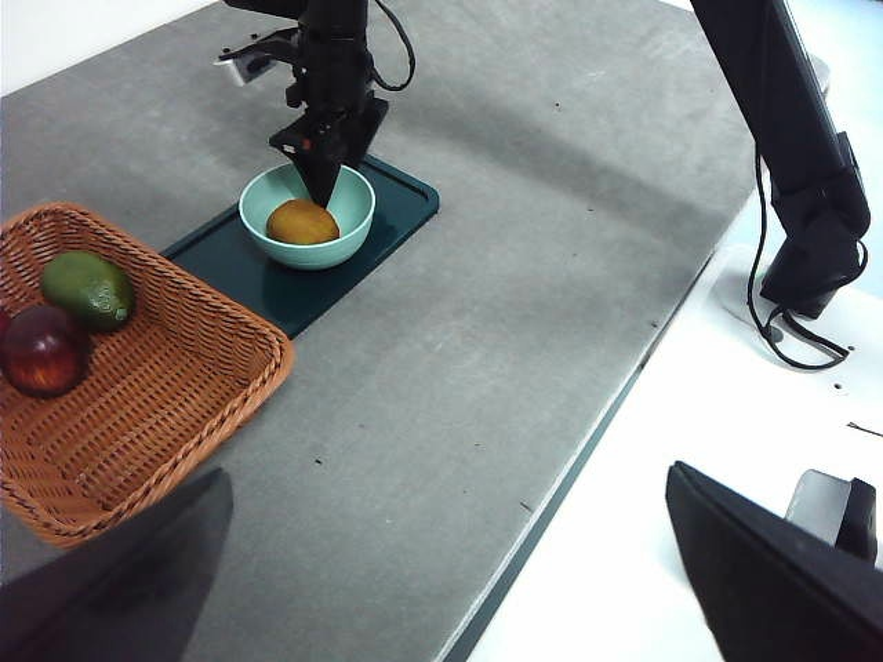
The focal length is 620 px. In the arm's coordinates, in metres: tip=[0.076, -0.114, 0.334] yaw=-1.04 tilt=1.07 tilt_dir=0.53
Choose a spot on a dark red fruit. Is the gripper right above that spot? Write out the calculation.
Dark red fruit: pixel (44, 352)
Where the gripper would land: below the picture
Error right in the picture ≈ -0.291 m
Error up in the picture ≈ 0.227 m
Picture right, in the arm's axes = (cos(yaw), sin(yaw)) = (cos(-1.04), sin(-1.04)) = (0.506, -0.862)
Picture up, in the arm's axes = (-sin(yaw), cos(yaw)) = (0.862, 0.506)
Move = error right × picture right + error up × picture up = -0.291 × (0.506, -0.862) + 0.227 × (0.862, 0.506) = (0.048, 0.366) m
Goal = tip + move = (0.076, -0.114) + (0.048, 0.366) = (0.124, 0.252) m
Distance to move = √(0.048² + 0.366²) = 0.369 m
Lined up (within 0.02 m)? 0.369 ≥ 0.02, so no
